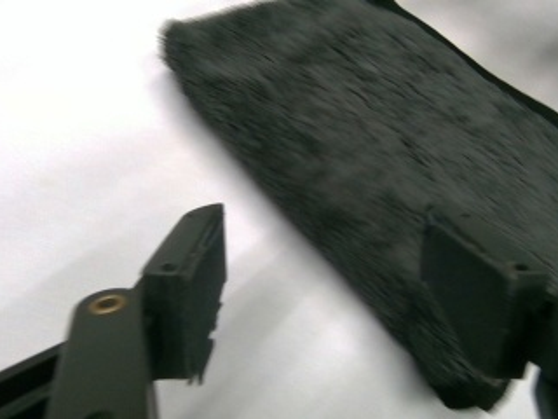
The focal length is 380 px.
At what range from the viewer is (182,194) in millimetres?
158

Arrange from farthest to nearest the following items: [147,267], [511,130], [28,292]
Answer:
1. [511,130]
2. [28,292]
3. [147,267]

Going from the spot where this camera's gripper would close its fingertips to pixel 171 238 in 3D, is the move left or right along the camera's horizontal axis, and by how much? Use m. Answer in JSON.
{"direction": "left", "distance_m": 0.035}

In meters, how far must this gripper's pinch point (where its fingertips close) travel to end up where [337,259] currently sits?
0.033

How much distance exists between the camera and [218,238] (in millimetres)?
93

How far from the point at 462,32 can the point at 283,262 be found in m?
0.214

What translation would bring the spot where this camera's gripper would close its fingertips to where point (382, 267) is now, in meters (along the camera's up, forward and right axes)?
(-0.013, 0.021, 0.026)

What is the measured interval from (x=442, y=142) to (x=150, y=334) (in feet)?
0.492

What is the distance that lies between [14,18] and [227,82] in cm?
12.4

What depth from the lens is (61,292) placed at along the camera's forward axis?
13.2cm

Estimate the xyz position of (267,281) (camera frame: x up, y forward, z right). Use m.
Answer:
(-0.028, 0.144, -0.004)

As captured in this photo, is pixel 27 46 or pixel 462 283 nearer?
pixel 462 283

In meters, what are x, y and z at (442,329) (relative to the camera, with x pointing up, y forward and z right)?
(-0.038, 0.120, 0.052)

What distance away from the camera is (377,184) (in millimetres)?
153

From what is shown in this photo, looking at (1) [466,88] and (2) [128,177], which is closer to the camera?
(2) [128,177]

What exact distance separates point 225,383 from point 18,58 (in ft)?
0.589

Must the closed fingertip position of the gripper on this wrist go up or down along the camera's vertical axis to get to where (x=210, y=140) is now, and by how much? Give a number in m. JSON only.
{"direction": "up", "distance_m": 0.039}

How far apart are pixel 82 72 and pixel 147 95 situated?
1.34 inches

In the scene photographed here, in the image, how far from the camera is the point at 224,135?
6.58 inches

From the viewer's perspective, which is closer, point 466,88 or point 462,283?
point 462,283

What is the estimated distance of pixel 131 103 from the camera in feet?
0.588

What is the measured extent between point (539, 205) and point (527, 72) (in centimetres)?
12.9

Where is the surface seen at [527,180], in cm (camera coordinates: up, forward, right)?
(1.3, 16.5, 11.0)

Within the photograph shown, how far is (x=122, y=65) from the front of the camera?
0.627ft

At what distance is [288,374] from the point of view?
0.128 m

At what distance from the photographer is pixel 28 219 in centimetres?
14.4

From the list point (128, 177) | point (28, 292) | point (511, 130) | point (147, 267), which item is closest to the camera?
point (147, 267)
